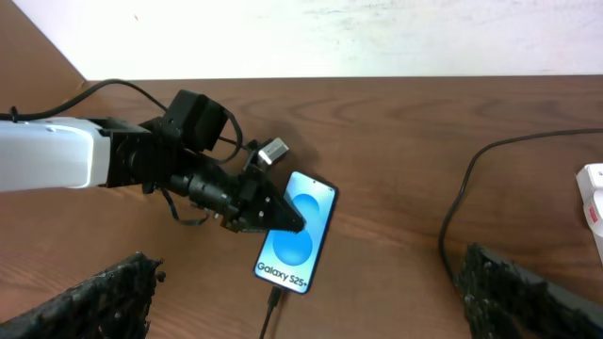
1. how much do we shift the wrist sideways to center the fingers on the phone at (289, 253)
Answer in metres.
0.014 metres to the left
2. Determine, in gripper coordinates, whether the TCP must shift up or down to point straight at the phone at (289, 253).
down
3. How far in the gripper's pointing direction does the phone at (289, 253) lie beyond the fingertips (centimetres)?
around 24.5 centimetres
